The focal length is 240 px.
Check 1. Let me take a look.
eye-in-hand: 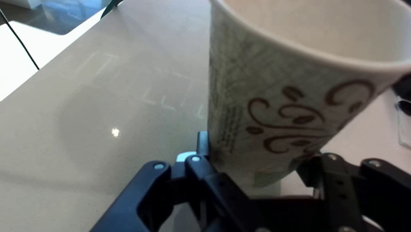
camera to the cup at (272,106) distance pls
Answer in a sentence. The estimated depth of the cup at (272,106) from the camera is 8 cm.
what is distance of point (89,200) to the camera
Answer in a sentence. Looking through the camera, point (89,200) is about 15 cm away.
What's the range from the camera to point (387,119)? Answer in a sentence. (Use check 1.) Point (387,119) sits 24 cm from the camera.
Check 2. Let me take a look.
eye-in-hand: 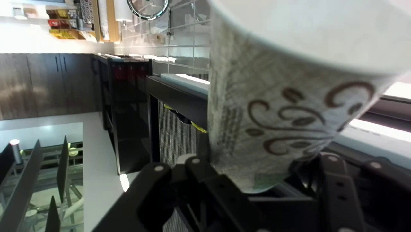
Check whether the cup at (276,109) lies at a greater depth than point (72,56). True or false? False.
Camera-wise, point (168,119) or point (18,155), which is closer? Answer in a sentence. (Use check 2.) Looking at point (168,119) and point (18,155), what sits nearer the lens is point (168,119).
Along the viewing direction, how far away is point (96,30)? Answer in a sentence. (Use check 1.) Along the camera's viewing axis, point (96,30) is 27 cm out.
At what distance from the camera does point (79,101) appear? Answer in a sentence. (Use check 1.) The camera's distance to point (79,101) comes out to 20 cm.
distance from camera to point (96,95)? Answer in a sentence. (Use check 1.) The camera sees point (96,95) at a depth of 21 cm.
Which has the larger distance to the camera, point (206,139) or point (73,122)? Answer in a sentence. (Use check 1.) From the camera's viewpoint, the farther of point (206,139) and point (73,122) is point (73,122).
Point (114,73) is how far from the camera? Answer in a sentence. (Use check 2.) From where the picture was taken, point (114,73) is about 171 cm away.
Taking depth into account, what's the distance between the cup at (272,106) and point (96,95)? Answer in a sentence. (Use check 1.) Measured in 3D, the distance from the cup at (272,106) to point (96,95) is 17 cm.
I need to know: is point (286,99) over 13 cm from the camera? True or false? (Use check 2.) False.
